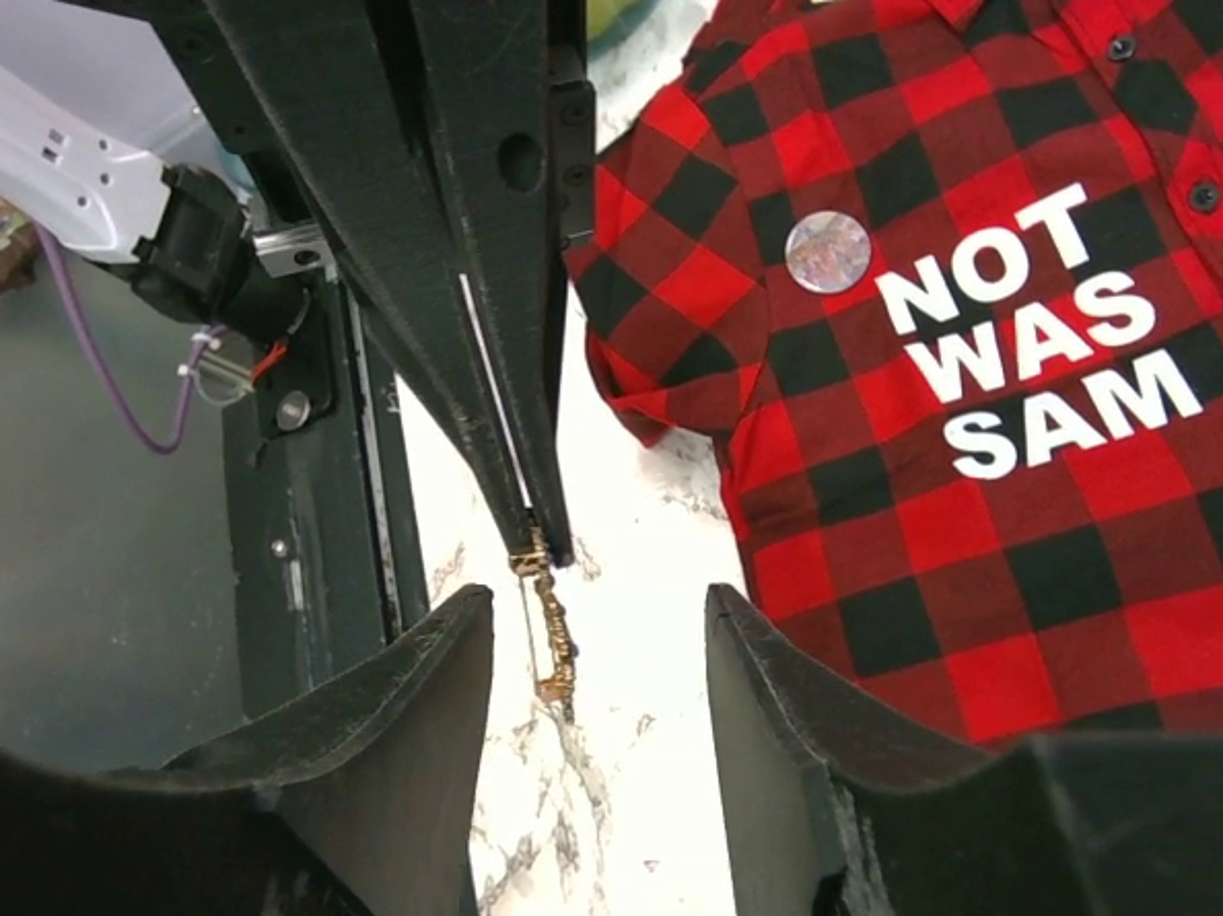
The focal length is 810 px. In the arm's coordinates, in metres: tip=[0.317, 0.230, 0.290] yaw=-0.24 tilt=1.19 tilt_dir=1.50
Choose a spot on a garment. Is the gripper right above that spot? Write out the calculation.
Garment: pixel (1001, 453)
Going straight down, the gripper lands at: (838, 684)
Gap right in the image ≈ 0.084 m
Gap up in the image ≈ 0.100 m
Image right, in the arm's axes = (cos(yaw), sin(yaw)) = (cos(-0.24), sin(-0.24)) = (0.971, -0.238)
Image up, in the arm's axes = (-sin(yaw), cos(yaw)) = (0.238, 0.971)
Move = gap right × image right + gap up × image up = 0.084 × (0.971, -0.238) + 0.100 × (0.238, 0.971) = (0.105, 0.077) m
Target = tip + move = (0.317, 0.230) + (0.105, 0.077) = (0.422, 0.307) m
Length of the move = √(0.105² + 0.077²) = 0.130 m
Lined up (within 0.02 m)? 0.130 ≥ 0.02, so no
